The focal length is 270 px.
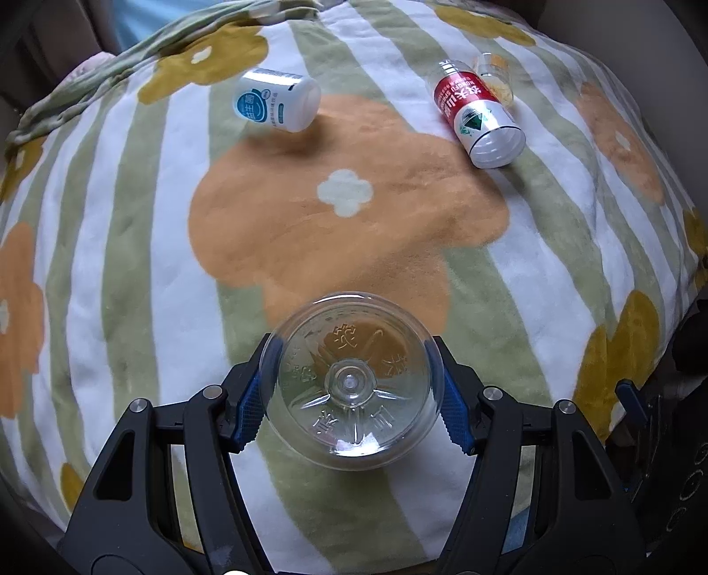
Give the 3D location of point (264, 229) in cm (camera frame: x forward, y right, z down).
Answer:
(20.8, -7.1, -3.3)

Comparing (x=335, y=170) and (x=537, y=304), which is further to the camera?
(x=335, y=170)

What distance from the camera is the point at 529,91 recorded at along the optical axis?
29.3 centimetres

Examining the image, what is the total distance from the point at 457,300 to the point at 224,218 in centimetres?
19.8

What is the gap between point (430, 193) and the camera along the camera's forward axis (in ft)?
0.713

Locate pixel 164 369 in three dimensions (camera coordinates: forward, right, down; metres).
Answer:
(0.162, -0.144, 0.075)

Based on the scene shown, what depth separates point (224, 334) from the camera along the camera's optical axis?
175 millimetres

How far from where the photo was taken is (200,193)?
221 mm

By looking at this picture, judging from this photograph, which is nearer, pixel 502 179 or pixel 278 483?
pixel 278 483

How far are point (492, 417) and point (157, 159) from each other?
36.5cm

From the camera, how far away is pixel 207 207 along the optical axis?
8.48 inches

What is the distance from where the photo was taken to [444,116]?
25.5 centimetres

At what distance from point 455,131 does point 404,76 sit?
5.22 inches

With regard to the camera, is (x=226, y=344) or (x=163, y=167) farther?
(x=163, y=167)

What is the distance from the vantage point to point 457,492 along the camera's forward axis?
137 millimetres

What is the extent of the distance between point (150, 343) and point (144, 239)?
10.2 cm

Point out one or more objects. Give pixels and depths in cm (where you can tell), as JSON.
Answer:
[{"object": "small clear jar", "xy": [495, 77]}, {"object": "red-labelled bottle", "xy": [478, 117], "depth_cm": 19.3}, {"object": "cup", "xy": [351, 382]}, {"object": "white jar", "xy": [277, 103], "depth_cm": 20.7}]

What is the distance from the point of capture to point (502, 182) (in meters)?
0.225
